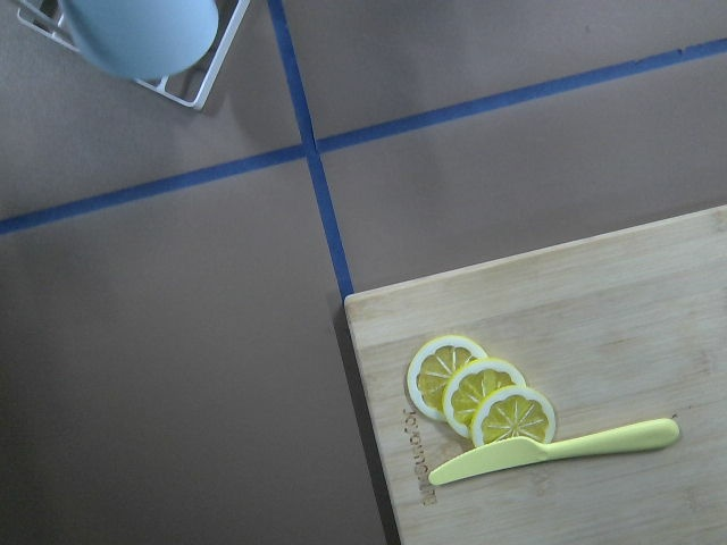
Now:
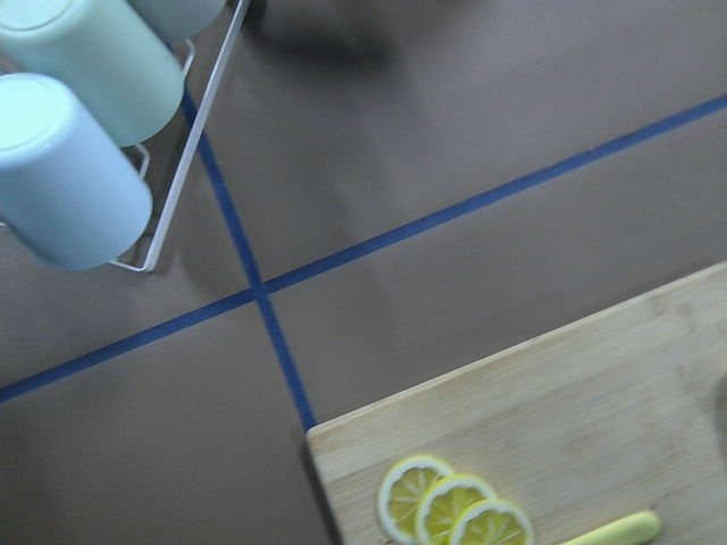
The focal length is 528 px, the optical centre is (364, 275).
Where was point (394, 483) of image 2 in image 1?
[426, 357]
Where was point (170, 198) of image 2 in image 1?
[228, 31]
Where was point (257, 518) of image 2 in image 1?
[283, 375]
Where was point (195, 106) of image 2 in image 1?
out of view
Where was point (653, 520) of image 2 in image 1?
[672, 428]
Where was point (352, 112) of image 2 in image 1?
out of view
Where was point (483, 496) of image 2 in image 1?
[513, 382]
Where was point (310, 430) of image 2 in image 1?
[349, 297]
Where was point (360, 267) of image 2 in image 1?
[421, 138]
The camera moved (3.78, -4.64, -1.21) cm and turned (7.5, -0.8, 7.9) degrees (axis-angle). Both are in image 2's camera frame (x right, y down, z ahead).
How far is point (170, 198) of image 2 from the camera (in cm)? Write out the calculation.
In image 1: (228, 31)
Lens distortion: small
Corrected for the turn = (228, 31) rotated by (-7.5, 0.8, -7.9) degrees = (216, 130)
Disparity in y = 130 - 198 = -68 px
Pixels from centre = 130 - 275 = -145 px
Depth = (focal length * move down - pixels from centre * move ahead) / disparity = (528 * (-4.64) - (-145) * (-1.21)) / (-68) = (-2449.92 - 175.45) / (-68) = -2625.37 / (-68) = 38.6 cm
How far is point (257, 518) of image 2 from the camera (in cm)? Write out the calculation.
In image 1: (283, 375)
Lens distortion: small
Corrected for the turn = (283, 375) rotated by (-7.5, 0.8, -7.9) degrees = (308, 459)
Disparity in y = 459 - 518 = -59 px
Pixels from centre = 459 - 275 = 184 px
Depth = (focal length * move down - pixels from centre * move ahead) / disparity = (528 * (-4.64) - 184 * (-1.21)) / (-59) = (-2449.92 - (-222.64)) / (-59) = -2227.28 / (-59) = 37.8 cm
